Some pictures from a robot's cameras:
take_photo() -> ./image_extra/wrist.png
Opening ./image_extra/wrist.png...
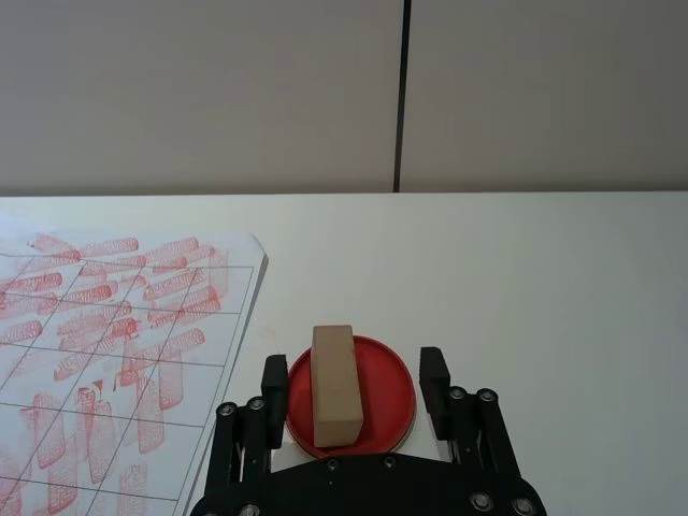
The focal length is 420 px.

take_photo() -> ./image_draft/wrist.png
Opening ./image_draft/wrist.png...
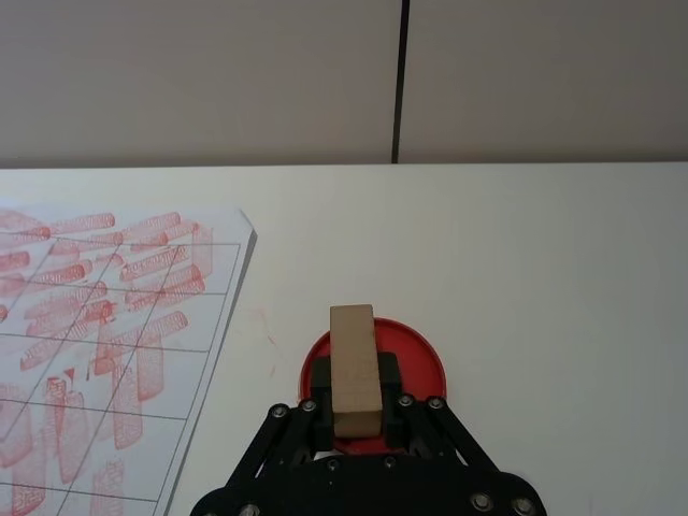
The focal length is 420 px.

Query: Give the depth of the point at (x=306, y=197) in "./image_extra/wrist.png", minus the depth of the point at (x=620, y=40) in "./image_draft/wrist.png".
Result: 3.5 inches
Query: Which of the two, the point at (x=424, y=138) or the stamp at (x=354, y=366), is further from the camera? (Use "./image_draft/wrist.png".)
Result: the point at (x=424, y=138)
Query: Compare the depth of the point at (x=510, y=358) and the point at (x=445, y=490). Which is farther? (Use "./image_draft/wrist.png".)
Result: the point at (x=510, y=358)
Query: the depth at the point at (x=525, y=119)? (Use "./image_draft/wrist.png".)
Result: around 11.0 inches
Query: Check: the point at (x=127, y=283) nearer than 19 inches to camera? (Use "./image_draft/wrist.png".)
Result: yes
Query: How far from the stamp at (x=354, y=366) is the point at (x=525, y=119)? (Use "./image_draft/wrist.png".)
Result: around 8.4 inches
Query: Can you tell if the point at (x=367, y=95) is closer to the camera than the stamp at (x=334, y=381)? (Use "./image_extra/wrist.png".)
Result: no
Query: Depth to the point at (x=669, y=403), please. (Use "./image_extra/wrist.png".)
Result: around 8.3 inches
